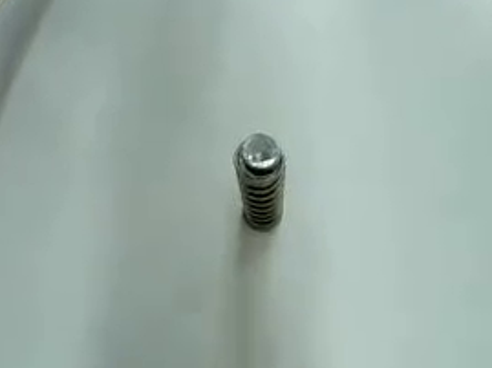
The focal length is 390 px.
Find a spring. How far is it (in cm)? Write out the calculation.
Position in the image: (260, 163)
Opposite edges: (238, 182), (284, 182)
Size in the image = 284 - 238 = 46 px
Actual size ~ 1.4 cm
Depth = focal length * actual size / size in the image = 390 * 1.4 / 46 = 11.9 cm
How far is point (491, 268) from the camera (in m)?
0.158
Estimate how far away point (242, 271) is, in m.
0.162
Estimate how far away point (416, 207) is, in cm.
16.7
